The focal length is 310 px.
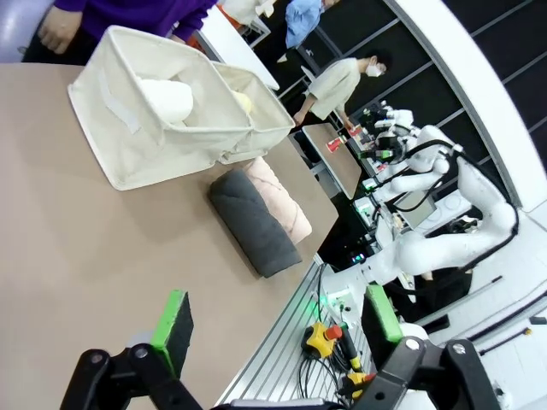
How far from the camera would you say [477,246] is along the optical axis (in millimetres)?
784

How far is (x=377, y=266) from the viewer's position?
0.987m

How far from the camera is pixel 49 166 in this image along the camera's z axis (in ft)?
1.095

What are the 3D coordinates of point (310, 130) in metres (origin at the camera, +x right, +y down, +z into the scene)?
(0.287, -0.605, 2.287)

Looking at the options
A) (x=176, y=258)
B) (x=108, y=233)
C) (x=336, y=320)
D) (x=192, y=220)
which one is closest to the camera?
(x=108, y=233)

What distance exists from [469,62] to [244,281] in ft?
14.553

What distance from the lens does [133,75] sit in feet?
1.153

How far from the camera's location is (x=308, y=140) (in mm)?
2173

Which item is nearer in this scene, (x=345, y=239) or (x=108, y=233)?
(x=108, y=233)

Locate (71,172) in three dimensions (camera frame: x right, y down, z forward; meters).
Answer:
(-0.275, -0.051, 0.360)

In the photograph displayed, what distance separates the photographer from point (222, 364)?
1.315ft

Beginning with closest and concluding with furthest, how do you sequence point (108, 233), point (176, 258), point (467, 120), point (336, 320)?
point (108, 233), point (176, 258), point (336, 320), point (467, 120)

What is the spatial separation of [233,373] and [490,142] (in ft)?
14.592

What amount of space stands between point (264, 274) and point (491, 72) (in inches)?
175.03

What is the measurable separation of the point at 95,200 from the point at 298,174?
0.759m

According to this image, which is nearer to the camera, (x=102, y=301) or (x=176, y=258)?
(x=102, y=301)

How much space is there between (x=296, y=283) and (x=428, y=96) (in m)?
4.168

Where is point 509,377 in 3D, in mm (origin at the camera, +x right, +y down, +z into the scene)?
(1741, 1228, 1541)

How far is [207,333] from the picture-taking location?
411 millimetres

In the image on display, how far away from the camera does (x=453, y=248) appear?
83.8cm

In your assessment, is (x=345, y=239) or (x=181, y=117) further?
(x=345, y=239)

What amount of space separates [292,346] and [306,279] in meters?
0.299

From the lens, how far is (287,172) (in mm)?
983
